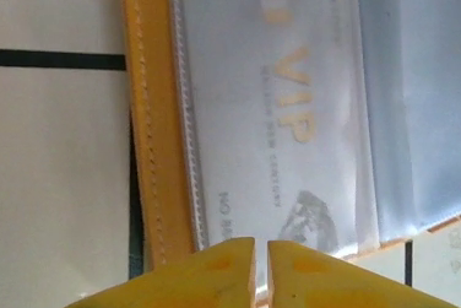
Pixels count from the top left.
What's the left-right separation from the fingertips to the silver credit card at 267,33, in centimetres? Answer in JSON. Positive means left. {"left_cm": -0.2}
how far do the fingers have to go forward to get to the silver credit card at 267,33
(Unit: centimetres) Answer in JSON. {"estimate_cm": 5.6}
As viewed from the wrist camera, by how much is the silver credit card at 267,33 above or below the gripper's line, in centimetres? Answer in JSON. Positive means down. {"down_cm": -2.6}
